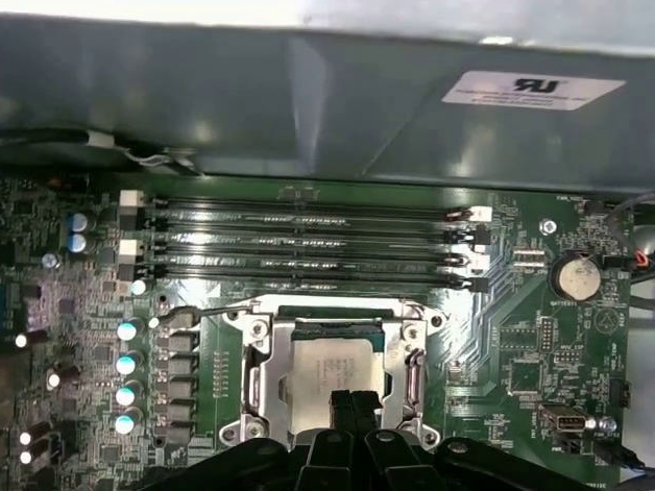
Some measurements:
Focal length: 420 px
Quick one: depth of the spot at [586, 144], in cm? 12.0 cm
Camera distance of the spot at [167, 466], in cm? 18.7 cm
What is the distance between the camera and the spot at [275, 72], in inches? 3.3 in
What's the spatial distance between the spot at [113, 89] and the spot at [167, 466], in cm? 16.6 cm
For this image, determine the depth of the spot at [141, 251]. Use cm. 17.1 cm
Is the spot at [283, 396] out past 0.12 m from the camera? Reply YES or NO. YES
